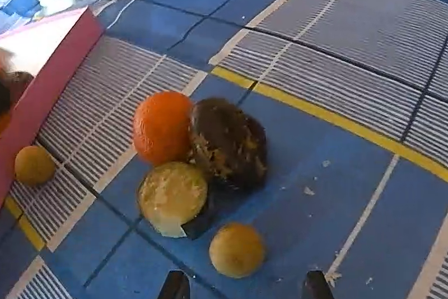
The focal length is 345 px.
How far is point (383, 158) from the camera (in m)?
0.165
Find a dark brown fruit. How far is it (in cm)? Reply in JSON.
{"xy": [229, 142], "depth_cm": 14.4}
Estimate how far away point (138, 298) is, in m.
0.155
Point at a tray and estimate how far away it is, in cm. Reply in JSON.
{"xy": [51, 77], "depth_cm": 22.6}
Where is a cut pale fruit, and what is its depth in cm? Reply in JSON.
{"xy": [172, 192], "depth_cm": 15.3}
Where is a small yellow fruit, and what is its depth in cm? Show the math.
Pixel: (237, 249)
Edges: (216, 269), (257, 232)
Apparent size = sqrt((257 - 216)^2 + (269 - 232)^2) = 55 px
Physical size ≈ 2.4 cm
Distance = focal length * physical size / apparent size = 345 * 2.4 / 55 = 15.1 cm
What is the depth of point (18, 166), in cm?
18.9
